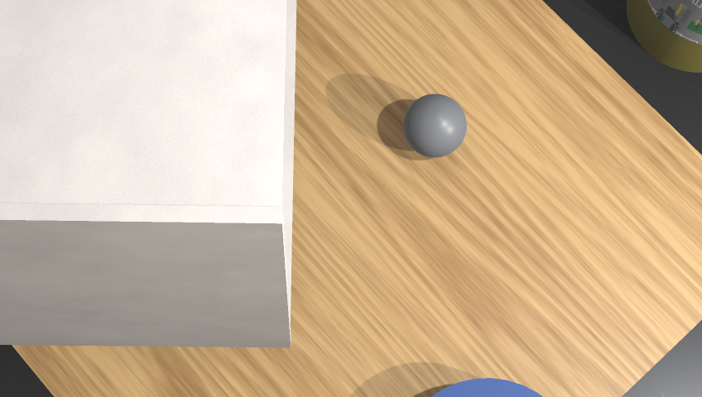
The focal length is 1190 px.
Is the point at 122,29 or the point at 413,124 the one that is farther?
the point at 413,124

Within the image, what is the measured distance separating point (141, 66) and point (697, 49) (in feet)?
1.32

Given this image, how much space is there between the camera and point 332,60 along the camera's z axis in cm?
77.6

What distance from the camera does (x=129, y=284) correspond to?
56.6 cm

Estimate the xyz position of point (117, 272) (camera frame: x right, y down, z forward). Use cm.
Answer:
(-10.7, 3.4, 54.5)

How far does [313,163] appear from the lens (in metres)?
0.75

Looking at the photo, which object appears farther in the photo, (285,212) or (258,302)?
(285,212)

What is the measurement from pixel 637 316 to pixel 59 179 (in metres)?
0.40

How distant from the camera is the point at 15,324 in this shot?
2.150 ft

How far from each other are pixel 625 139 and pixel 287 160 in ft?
0.71

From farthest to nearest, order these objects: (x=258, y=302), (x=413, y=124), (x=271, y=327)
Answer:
1. (x=413, y=124)
2. (x=271, y=327)
3. (x=258, y=302)

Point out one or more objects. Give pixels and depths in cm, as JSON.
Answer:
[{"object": "ball", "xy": [435, 126], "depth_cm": 72.3}]

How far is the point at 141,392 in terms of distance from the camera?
705mm

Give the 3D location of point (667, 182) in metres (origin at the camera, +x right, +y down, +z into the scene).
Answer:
(0.202, -0.010, 0.758)

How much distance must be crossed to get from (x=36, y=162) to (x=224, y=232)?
8.0 cm

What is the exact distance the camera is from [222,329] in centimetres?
66.6

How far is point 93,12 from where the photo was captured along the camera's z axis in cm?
49.7

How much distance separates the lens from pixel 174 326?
0.66 metres
